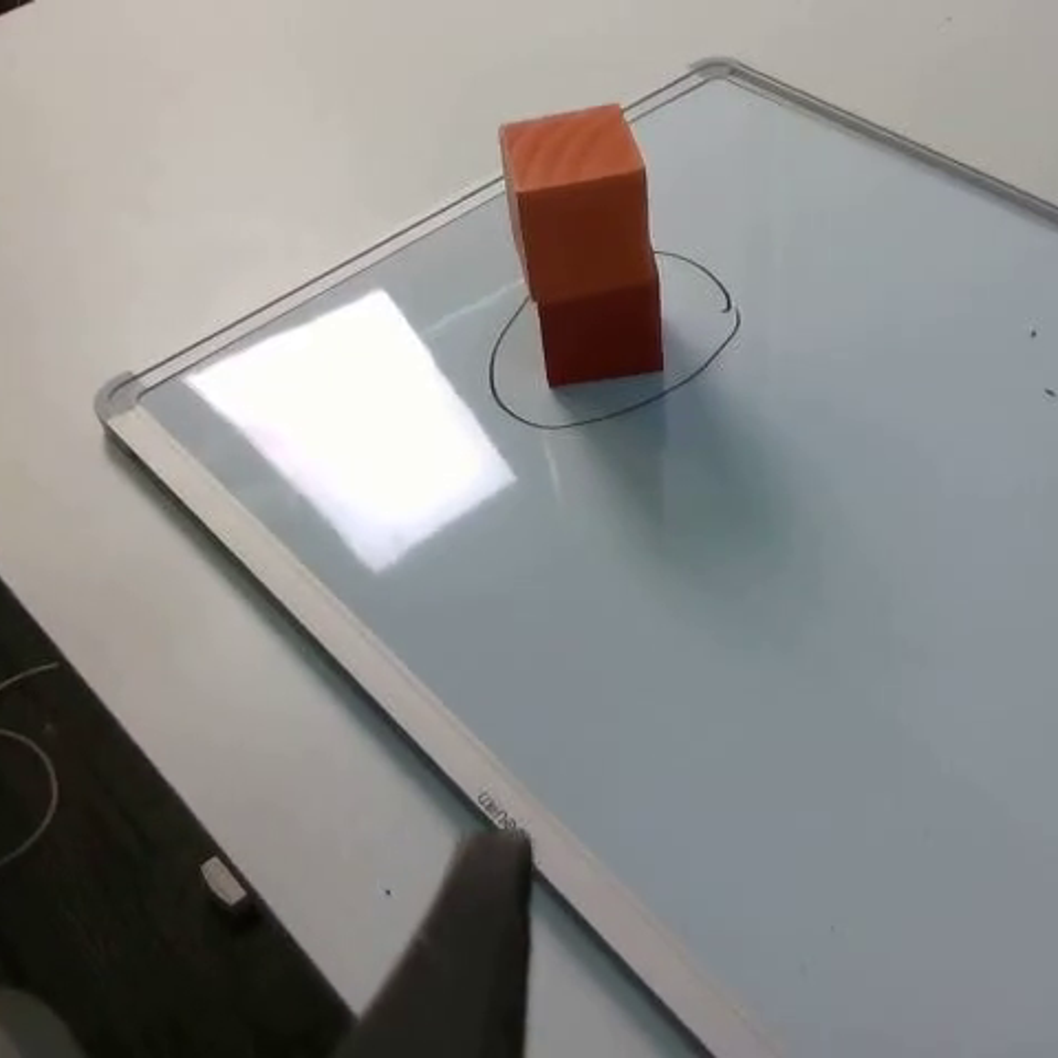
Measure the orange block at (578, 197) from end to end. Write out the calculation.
Real span ≈ 6.8 cm
Edge pixels: (563, 116), (597, 291)
Apparent span = sqrt((597 - 563)^2 + (291 - 116)^2) = 178 px
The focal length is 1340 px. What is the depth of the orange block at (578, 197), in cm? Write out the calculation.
Distance = focal length * real span / apparent span = 1340 * 6.8 / 178 = 51.2 cm
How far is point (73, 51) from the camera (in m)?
0.852
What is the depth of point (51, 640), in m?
0.516
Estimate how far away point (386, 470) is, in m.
0.555
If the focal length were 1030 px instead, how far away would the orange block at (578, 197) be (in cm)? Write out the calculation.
Distance = focal length * real span / apparent span = 1030 * 6.8 / 178 = 39.3 cm
